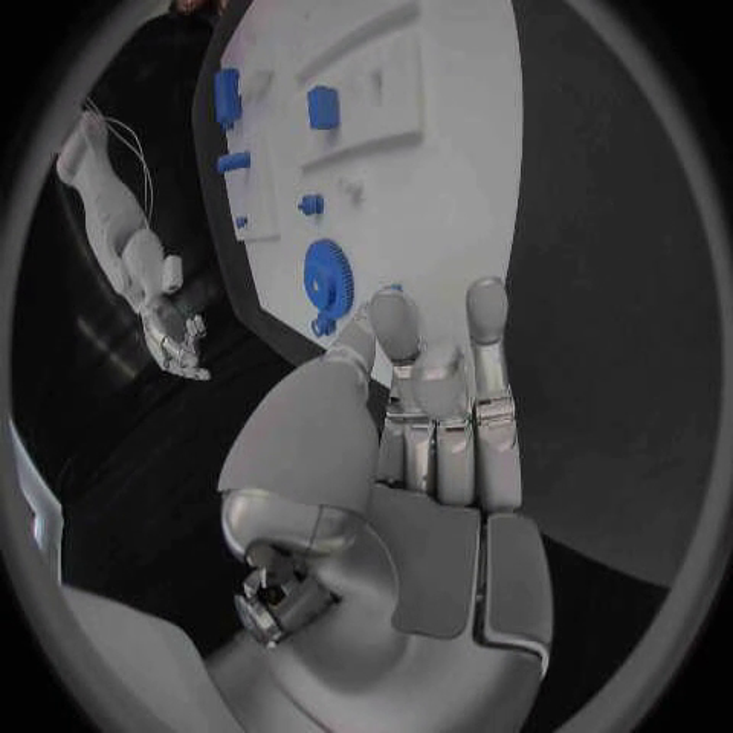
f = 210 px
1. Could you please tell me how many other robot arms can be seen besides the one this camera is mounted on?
One
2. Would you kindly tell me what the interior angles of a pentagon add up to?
The interior angles of a pentagon add up to 540 degrees.
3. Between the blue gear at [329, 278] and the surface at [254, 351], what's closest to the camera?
The blue gear at [329, 278].
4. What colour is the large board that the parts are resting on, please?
White
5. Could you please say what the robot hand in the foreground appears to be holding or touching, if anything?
Possibly a small blue part
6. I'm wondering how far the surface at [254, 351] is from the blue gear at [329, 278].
Roughly 1190 mm.
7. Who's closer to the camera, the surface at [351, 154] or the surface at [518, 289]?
The surface at [518, 289].
